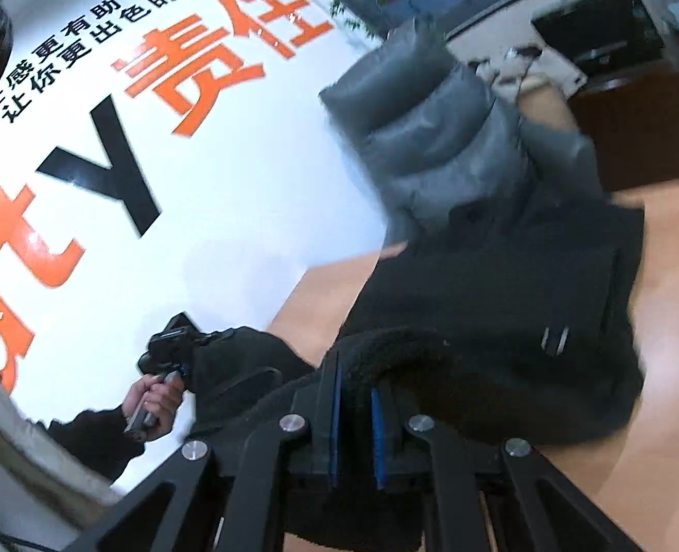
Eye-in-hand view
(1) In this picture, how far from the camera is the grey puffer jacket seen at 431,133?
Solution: 0.967 m
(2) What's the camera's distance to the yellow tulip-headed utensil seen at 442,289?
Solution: I'd need a view that shows the yellow tulip-headed utensil, and this one doesn't.
